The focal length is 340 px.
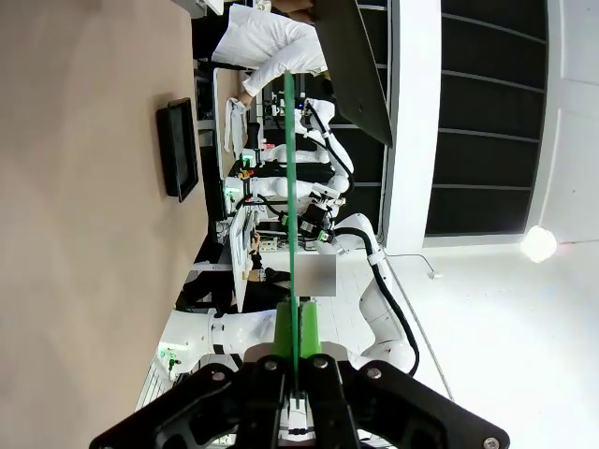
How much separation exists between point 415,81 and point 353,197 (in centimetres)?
197.6

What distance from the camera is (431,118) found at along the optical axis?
14.194 ft

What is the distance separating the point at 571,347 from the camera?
2993 millimetres

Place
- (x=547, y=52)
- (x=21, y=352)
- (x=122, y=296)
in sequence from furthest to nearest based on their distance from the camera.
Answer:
(x=547, y=52) → (x=122, y=296) → (x=21, y=352)

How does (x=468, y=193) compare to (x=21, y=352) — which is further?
(x=468, y=193)

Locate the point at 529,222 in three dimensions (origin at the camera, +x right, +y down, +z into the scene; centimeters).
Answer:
(418.4, -13.7, 517.7)

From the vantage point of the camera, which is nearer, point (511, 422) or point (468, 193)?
point (511, 422)

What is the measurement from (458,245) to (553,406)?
3.257 meters

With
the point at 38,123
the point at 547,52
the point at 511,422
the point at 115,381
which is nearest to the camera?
the point at 38,123

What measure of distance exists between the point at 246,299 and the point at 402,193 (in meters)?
3.272

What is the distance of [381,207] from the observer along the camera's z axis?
520.3cm

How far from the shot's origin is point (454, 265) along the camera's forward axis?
188.21 inches

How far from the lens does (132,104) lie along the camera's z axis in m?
0.447

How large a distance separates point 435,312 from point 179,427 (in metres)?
4.293

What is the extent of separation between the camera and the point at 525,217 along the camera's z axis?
17.198ft

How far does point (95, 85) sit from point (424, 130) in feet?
15.417

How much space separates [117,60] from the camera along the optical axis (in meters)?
0.383

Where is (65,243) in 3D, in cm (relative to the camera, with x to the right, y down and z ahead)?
(-24.2, 1.5, 29.3)

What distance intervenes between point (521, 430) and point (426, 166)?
3698mm

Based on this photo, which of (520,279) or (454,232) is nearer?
(520,279)

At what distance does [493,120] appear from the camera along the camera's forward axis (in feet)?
14.468

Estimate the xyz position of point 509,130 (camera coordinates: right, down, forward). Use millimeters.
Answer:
(3326, -1567, 4479)

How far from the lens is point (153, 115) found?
537 mm
